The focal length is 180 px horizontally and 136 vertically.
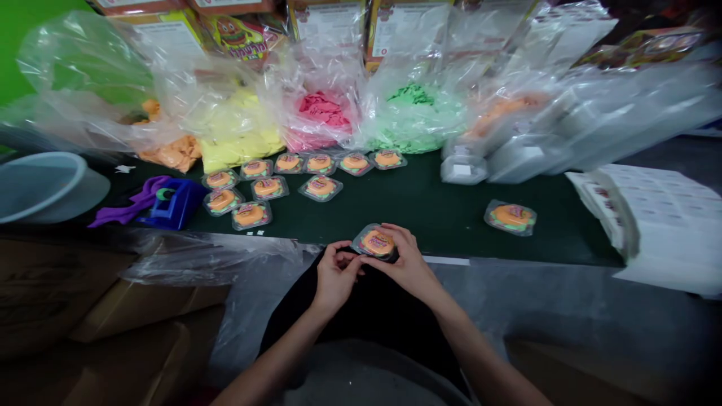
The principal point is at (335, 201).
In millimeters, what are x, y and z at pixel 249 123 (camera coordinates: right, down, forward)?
(-221, -266, 449)

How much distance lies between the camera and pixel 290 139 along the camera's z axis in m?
0.503

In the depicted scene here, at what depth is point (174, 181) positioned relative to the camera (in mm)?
421

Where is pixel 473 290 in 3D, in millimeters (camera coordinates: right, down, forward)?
(731, 623, 928)

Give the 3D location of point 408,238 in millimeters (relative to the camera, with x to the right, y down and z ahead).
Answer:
(132, 87, 318)

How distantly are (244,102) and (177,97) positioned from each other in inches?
9.78

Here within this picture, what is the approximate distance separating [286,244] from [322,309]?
0.540 meters

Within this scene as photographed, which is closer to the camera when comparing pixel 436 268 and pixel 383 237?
pixel 383 237

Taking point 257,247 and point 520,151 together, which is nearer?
point 520,151

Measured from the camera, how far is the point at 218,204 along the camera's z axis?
41.2 cm

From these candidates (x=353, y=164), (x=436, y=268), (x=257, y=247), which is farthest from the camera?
(x=436, y=268)

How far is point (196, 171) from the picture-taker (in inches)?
20.89

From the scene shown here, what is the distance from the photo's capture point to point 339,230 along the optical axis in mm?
397

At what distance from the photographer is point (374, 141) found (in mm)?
498

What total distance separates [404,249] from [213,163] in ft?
1.761

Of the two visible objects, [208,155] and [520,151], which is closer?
[520,151]

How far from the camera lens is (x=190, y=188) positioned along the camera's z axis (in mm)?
418

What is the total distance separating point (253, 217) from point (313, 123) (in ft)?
1.042

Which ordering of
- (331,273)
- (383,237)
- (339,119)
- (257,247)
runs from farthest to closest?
(257,247)
(339,119)
(383,237)
(331,273)

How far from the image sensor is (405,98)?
0.541 m

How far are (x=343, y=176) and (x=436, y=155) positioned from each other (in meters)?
0.291

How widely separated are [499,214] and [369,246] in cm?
29.0

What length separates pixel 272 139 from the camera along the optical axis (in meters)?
0.518
